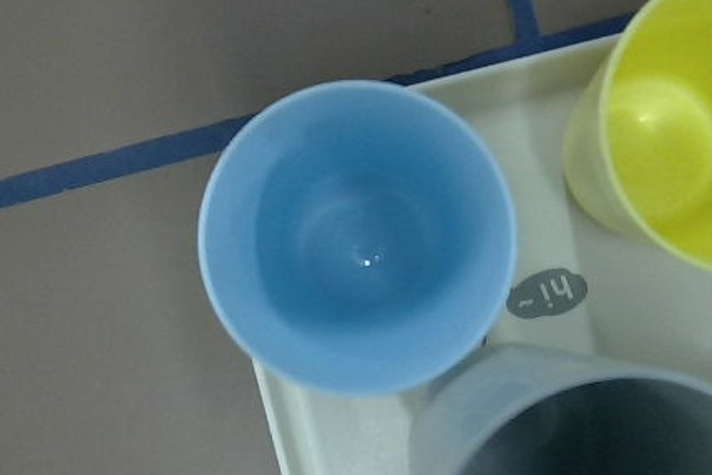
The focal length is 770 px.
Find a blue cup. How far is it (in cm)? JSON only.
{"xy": [360, 221], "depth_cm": 26.4}
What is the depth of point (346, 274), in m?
0.265
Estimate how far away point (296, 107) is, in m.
0.188
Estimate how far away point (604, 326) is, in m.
0.267
